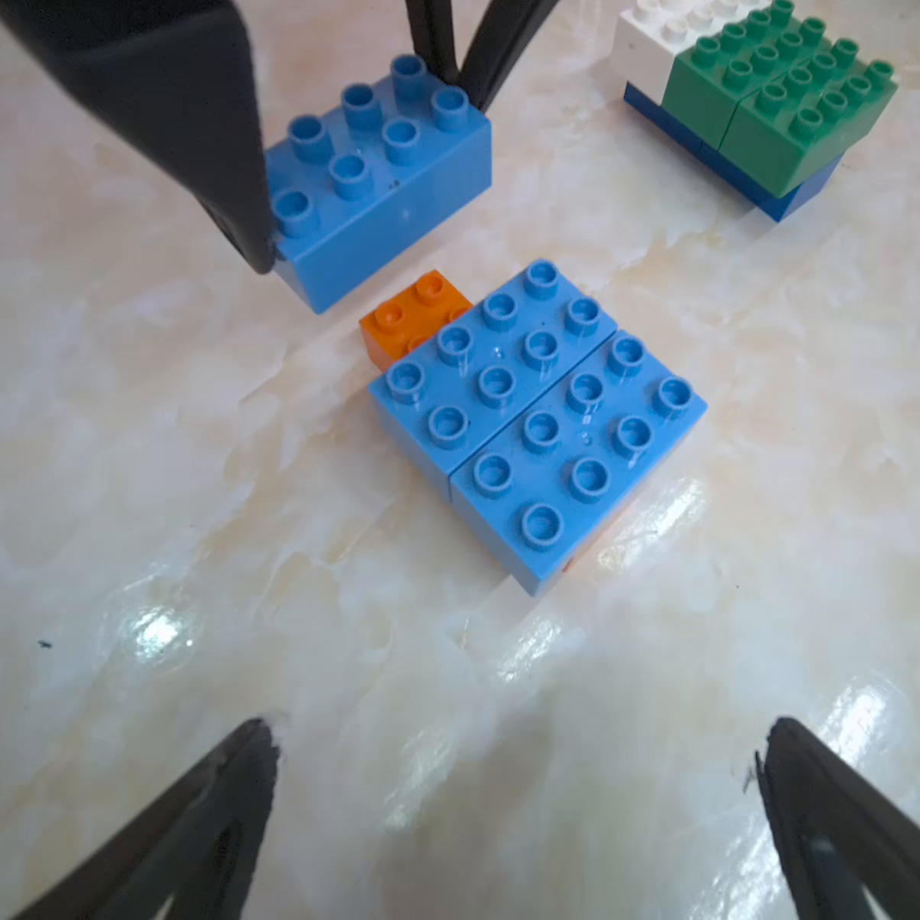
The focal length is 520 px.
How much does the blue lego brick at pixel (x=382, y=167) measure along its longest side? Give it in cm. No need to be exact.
Best guess, 6 cm.
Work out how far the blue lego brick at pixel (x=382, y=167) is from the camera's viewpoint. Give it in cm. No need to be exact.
Around 13 cm.
